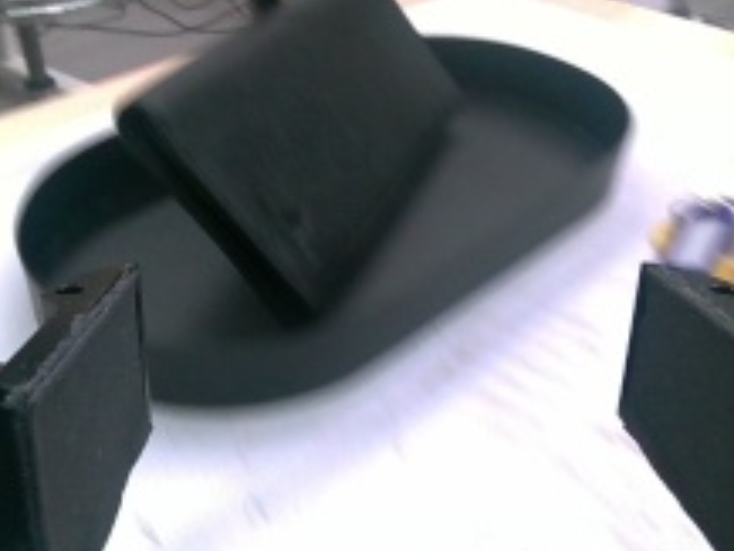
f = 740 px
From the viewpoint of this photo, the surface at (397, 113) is 34 centimetres away.
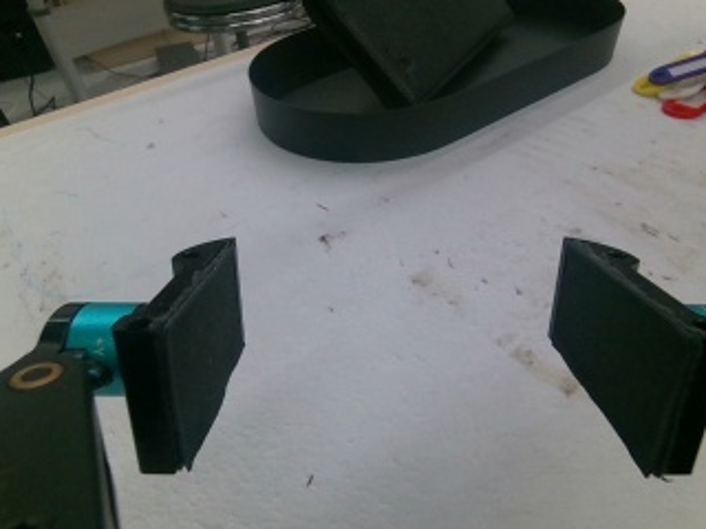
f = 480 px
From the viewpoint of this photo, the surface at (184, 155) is 30 centimetres away.
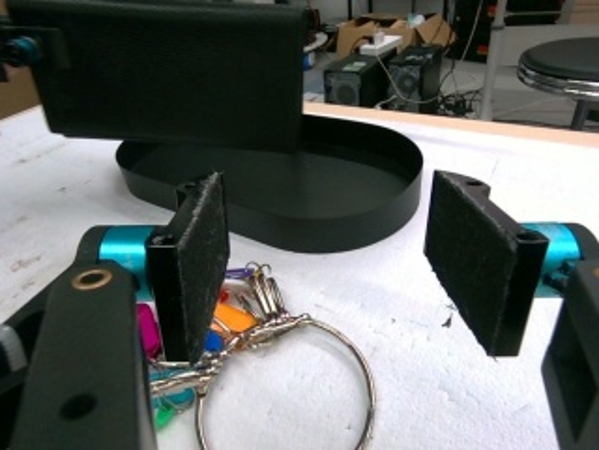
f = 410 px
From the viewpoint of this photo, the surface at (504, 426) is 18 centimetres away.
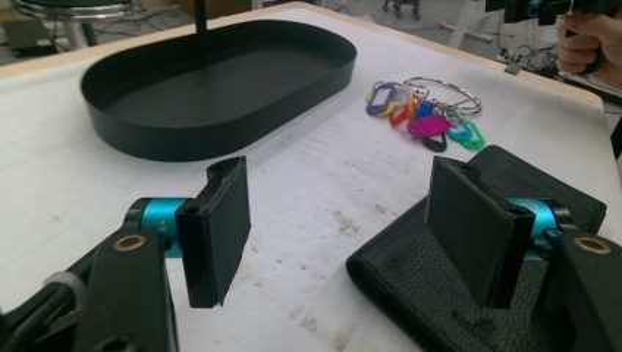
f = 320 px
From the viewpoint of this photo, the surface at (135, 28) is 208 centimetres away.
